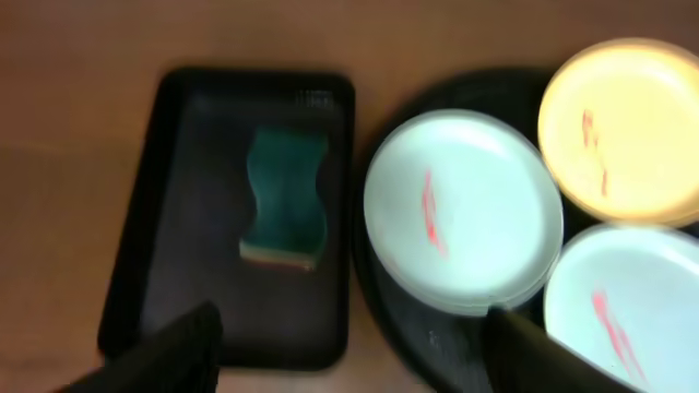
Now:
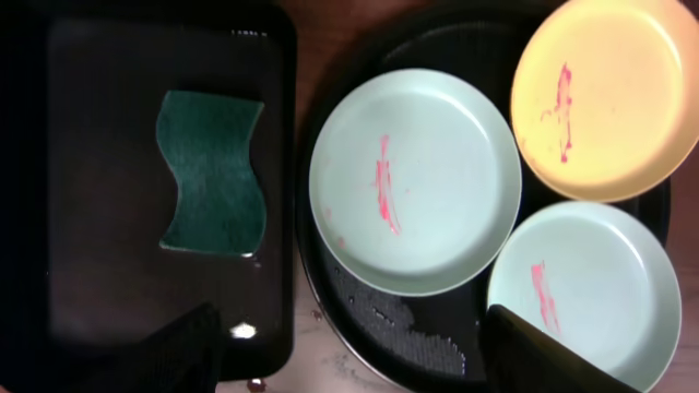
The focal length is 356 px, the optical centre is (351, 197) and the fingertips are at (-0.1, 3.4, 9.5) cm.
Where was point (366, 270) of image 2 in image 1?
[417, 286]
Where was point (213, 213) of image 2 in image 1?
[284, 222]
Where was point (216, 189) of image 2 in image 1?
[287, 204]
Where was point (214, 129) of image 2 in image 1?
[290, 158]
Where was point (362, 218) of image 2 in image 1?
[412, 241]
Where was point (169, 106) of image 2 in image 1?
[258, 143]
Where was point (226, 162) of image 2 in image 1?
[297, 183]
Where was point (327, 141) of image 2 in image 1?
[378, 172]
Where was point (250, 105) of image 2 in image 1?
[319, 140]
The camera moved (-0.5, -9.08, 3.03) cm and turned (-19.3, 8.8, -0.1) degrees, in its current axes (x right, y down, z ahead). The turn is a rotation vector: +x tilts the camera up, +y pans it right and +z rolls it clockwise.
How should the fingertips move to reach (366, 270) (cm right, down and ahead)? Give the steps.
Same point in image 1: (417, 286)
Lens distortion: small
With the camera's turn undone = (417, 286) rotated by (19.3, -8.8, 0.1) degrees = (360, 164)
Disparity in y = 164 − 270 = -106 px
Pixels from centre = 164 − 197 = -33 px
Depth = (focal length × move down − pixels from centre × move ahead) ÷ disparity = (356 × (-9.08) − (-33) × 3.03) ÷ (-106) = (-3232.48 − (-99.99)) ÷ (-106) = -3132.49 ÷ (-106) = 29.6 cm
Right of the camera = (x − centre x) × depth ÷ focal length = (366 − 351) × 29.6 ÷ 356 = 1.2 cm
Down from the camera = (y − centre y) × depth ÷ focal length = (270 − 197) × 29.6 ÷ 356 = 6.1 cm
From the fingertips = (right, down, depth) − fingertips = (1.2, 6.1, 29.6) − (-0.1, 3.4, 9.5) = (1.3, 2.7, 20.1) cm
If I closed now, would that point be between the fingertips? no
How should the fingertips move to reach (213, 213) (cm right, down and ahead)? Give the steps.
Same point in image 1: (284, 222)
Lens distortion: small
With the camera's turn undone = (284, 222) rotated by (19.3, -8.8, 0.1) degrees = (221, 98)
Disparity in y = 98 − 213 = -115 px
Pixels from centre = 98 − 197 = -99 px
Depth = (focal length × move down − pixels from centre × move ahead) ÷ disparity = (356 × (-9.08) − (-99) × 3.03) ÷ (-115) = (-3232.48 − (-299.97)) ÷ (-115) = -2932.51 ÷ (-115) = 25.5 cm
Right of the camera = (x − centre x) × depth ÷ focal length = (213 − 351) × 25.5 ÷ 356 = -9.9 cm
Down from the camera = (y − centre y) × depth ÷ focal length = (213 − 197) × 25.5 ÷ 356 = 1.1 cm
From the fingertips = (right, down, depth) − fingertips = (-9.9, 1.1, 25.5) − (-0.1, 3.4, 9.5) = (-9.8, -2.3, 16.0) cm
If I closed now, would that point be between the fingertips? no
